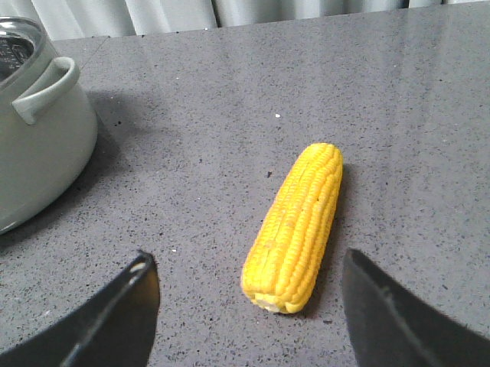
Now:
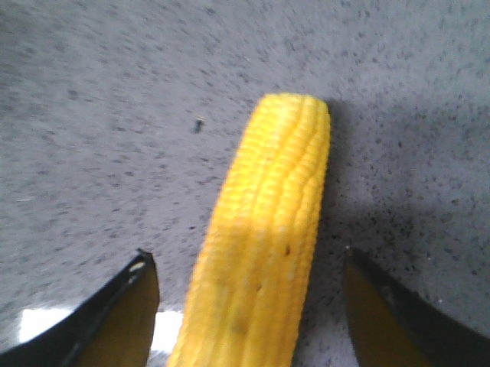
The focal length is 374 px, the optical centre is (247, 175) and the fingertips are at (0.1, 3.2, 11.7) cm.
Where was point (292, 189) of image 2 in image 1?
[320, 174]
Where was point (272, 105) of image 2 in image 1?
[310, 146]
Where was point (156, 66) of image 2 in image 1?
[247, 149]
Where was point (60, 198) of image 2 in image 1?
[187, 205]
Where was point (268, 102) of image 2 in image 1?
[309, 146]
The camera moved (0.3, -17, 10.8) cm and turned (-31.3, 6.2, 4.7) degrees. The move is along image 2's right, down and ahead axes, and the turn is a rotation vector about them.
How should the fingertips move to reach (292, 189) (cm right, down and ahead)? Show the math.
Match in image 1: (320, 174)
Lens distortion: small
Corrected for the turn = (320, 174) rotated by (31.3, -6.2, -4.7) degrees = (277, -57)
Parallax in y = -57 - 189 = -246 px
Pixels from centre = -57 - 175 = -232 px
Depth = (focal length * move down - pixels from centre * move ahead) / parallax = (374 * (-17) - (-232) * 10.8) / (-246) = (-6358 - (-2505.6)) / (-246) = -3852.4 / (-246) = 15.7 cm
Right of the camera = (x - centre x) * depth / focal length = (292 - 247) * 15.7 / 374 = 1.9 cm
Down from the camera = (y - centre y) * depth / focal length = (189 - 175) * 15.7 / 374 = 0.6 cm
Offset = (right, down, depth) - fingertips = (1.9, 0.6, 15.7) - (0.1, 3.2, 11.7) = (1.8, -2.6, 4.0) cm
Would the fingertips close on that exact spot? no
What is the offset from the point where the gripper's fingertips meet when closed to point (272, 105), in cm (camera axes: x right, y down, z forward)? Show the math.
Match in image 1: (310, 146)
Lens distortion: small
Corrected for the turn = (310, 146) rotated by (31.3, -6.2, -4.7) degrees = (265, -97)
Parallax in y = -97 - 105 = -202 px
Pixels from centre = -97 - 175 = -272 px
Depth = (focal length * move down - pixels from centre * move ahead) / parallax = (374 * (-17) - (-272) * 10.8) / (-202) = (-6358 - (-2937.6)) / (-202) = -3420.4 / (-202) = 16.9 cm
Right of the camera = (x - centre x) * depth / focal length = (272 - 247) * 16.9 / 374 = 1.1 cm
Down from the camera = (y - centre y) * depth / focal length = (105 - 175) * 16.9 / 374 = -3.2 cm
Offset = (right, down, depth) - fingertips = (1.1, -3.2, 16.9) - (0.1, 3.2, 11.7) = (1.0, -6.4, 5.2) cm
Would the fingertips close on that exact spot? no
